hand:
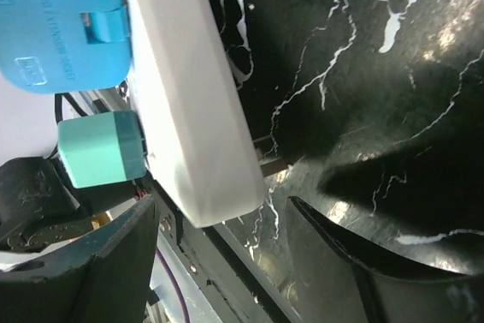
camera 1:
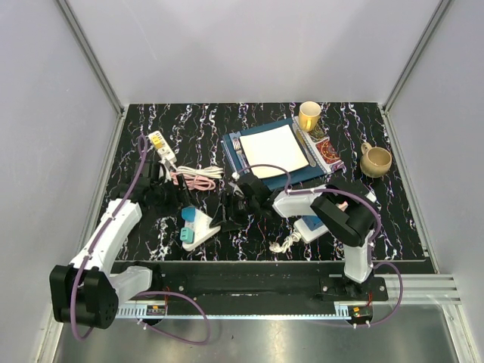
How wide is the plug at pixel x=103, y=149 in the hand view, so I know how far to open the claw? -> 1.8 in
